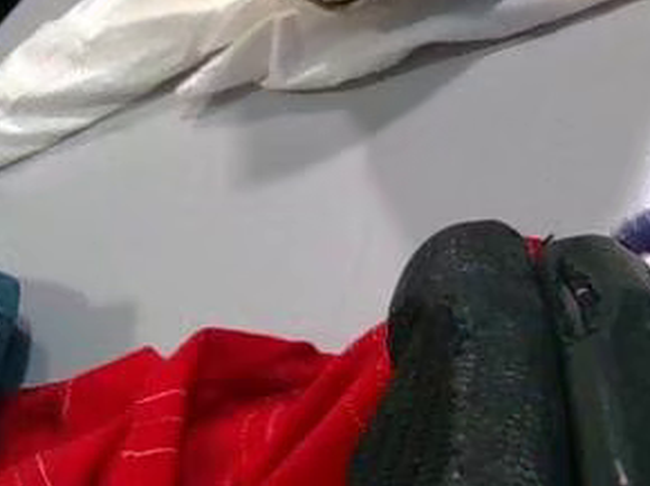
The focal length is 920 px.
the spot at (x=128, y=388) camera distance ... 33.9 cm
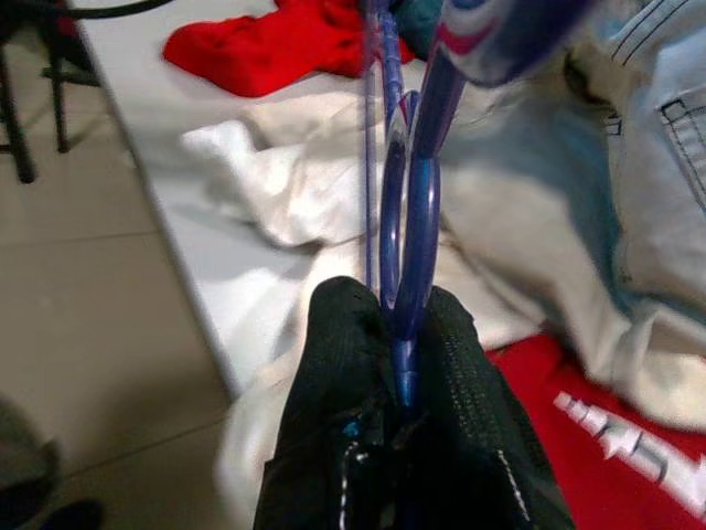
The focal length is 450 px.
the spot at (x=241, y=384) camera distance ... 21.2 cm
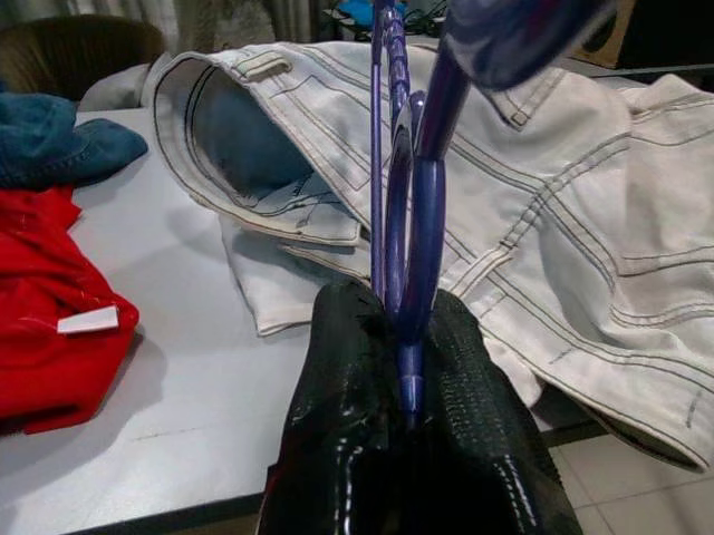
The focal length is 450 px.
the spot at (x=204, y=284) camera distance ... 33.2 cm
